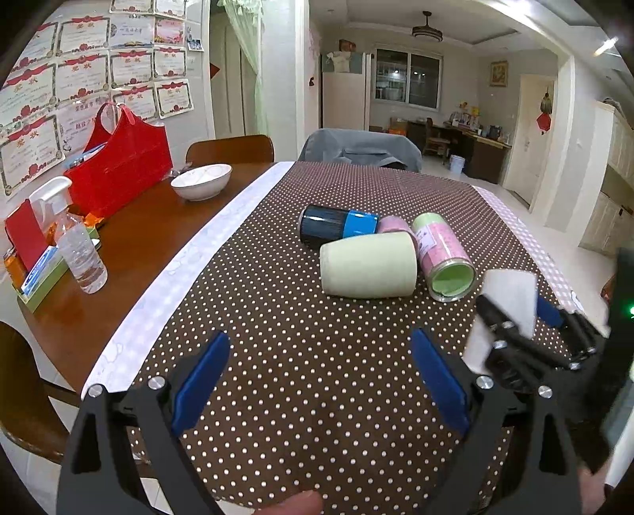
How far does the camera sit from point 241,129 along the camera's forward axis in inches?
80.31

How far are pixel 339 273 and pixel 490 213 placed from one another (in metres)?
0.503

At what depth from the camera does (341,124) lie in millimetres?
3369

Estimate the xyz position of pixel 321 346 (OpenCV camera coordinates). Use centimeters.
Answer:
(0.2, 8.5, 24.7)

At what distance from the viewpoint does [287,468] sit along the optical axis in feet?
0.480

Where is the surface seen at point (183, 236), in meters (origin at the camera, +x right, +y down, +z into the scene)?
(-0.264, -0.056, 0.418)

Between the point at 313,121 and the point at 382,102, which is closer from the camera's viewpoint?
the point at 313,121

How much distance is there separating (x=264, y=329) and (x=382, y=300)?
0.483ft

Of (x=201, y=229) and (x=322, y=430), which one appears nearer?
(x=322, y=430)

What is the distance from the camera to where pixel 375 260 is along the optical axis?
0.260 m

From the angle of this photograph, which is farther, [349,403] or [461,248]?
[461,248]

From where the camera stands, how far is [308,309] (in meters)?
0.287

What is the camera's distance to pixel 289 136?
217.3 cm

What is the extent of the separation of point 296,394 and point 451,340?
182mm

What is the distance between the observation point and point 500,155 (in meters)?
2.851

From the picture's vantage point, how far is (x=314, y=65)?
2.306 metres

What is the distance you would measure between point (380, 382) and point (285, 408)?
93mm
